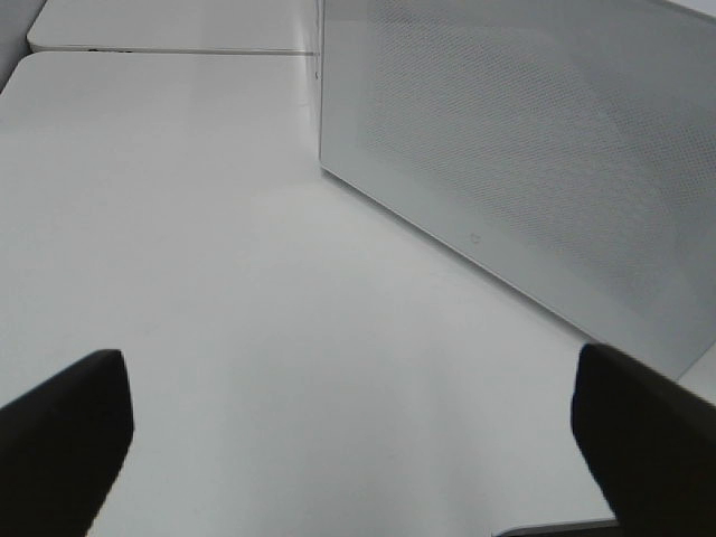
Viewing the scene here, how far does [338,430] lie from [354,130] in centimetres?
23.9

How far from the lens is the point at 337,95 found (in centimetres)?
45.9

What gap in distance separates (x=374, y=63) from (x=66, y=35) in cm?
48.7

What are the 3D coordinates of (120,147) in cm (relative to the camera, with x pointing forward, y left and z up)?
(56.0, 23.7, 9.8)

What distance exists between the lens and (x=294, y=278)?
1.524 ft

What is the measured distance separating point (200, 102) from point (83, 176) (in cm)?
15.6

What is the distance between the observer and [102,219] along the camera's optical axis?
49.5cm

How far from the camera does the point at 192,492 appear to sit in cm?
34.8

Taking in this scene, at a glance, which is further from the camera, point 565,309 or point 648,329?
point 565,309

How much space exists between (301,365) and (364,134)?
0.193 meters

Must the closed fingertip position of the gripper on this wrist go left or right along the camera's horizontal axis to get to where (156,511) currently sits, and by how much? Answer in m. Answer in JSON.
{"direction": "left", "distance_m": 0.122}

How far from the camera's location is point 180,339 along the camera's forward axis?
1.376ft

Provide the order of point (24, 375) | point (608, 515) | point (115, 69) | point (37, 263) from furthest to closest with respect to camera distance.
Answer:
point (115, 69) → point (37, 263) → point (24, 375) → point (608, 515)

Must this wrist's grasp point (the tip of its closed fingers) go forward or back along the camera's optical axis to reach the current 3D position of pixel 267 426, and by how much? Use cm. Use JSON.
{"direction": "forward", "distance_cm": 25.8}

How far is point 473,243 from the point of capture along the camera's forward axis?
45.3cm

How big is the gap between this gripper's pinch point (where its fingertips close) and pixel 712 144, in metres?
0.254

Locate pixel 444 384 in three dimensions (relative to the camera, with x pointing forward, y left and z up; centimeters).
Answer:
(40.7, -6.5, -10.3)

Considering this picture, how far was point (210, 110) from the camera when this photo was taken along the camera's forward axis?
0.611m

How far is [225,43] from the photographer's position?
705 millimetres

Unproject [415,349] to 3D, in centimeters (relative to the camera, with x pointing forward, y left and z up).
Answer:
(42.6, -4.6, -8.1)

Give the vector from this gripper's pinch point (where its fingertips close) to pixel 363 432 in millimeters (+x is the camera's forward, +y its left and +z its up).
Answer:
(259, -5, -97)

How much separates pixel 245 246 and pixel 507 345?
0.768ft

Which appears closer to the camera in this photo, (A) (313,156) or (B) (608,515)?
(B) (608,515)

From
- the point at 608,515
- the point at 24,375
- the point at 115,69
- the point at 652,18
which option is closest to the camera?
the point at 652,18

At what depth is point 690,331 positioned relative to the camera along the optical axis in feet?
1.155

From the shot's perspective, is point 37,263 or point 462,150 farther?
point 37,263

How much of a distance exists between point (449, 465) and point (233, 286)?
215 mm
